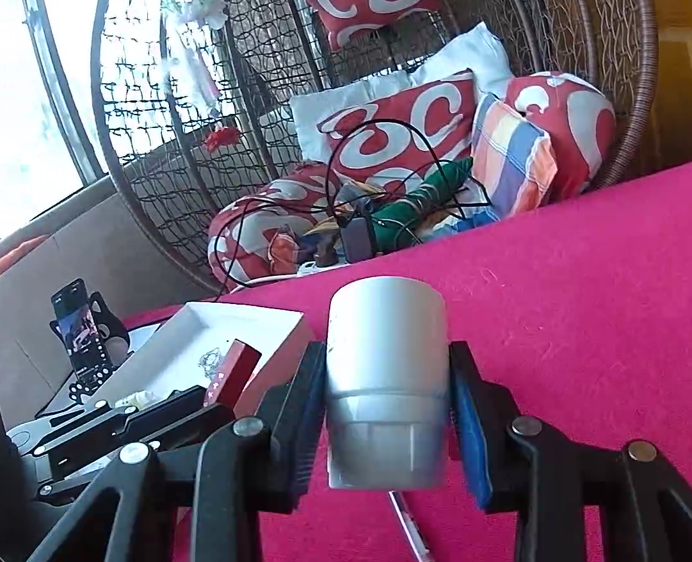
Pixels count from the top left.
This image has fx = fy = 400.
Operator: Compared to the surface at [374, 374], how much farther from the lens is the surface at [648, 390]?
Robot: 0.090 m
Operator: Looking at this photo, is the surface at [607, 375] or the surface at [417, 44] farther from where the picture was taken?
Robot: the surface at [417, 44]
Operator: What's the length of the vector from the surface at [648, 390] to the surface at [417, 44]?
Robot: 1.019 m
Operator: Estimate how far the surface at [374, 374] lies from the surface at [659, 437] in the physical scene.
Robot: 0.195 m
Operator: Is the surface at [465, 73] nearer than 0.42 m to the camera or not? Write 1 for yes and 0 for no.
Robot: 0
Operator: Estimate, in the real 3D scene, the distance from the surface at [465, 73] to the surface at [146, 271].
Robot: 0.863 m
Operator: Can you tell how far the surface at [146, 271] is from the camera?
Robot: 0.846 m
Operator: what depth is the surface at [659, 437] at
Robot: 0.162 m
